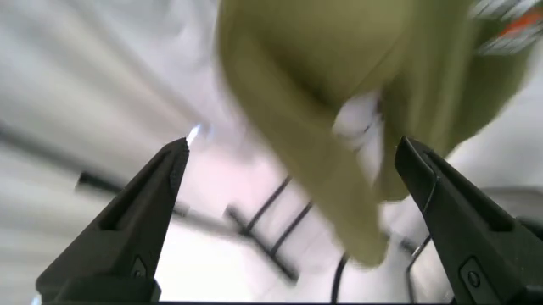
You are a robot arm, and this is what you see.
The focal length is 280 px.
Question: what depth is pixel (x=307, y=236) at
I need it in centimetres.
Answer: It's about 104.9 centimetres away.

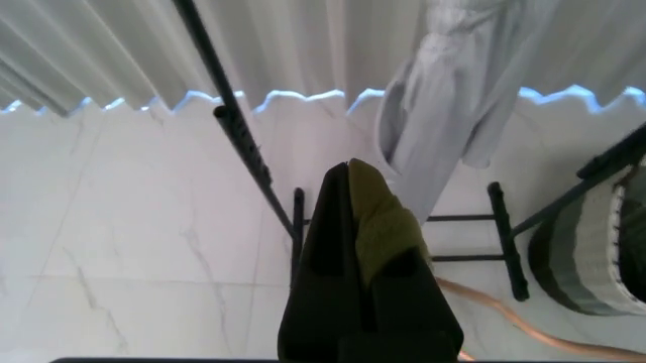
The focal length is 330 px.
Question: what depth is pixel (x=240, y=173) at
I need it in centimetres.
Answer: It's about 135.1 centimetres away.

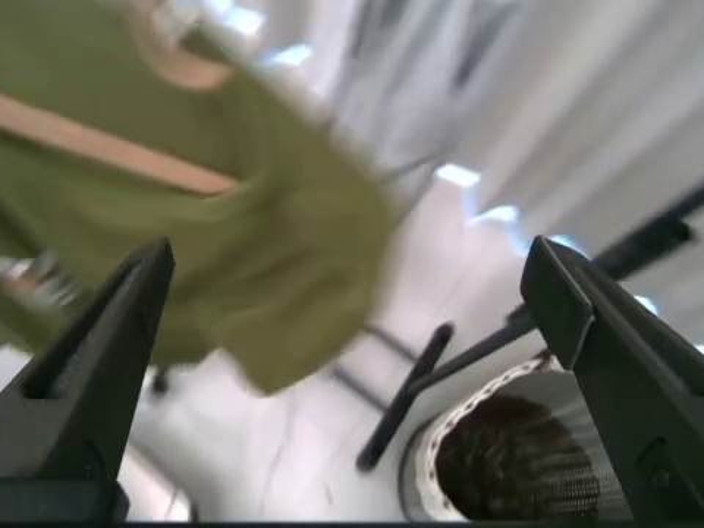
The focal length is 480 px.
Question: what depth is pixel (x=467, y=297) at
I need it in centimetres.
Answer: It's about 129.5 centimetres away.

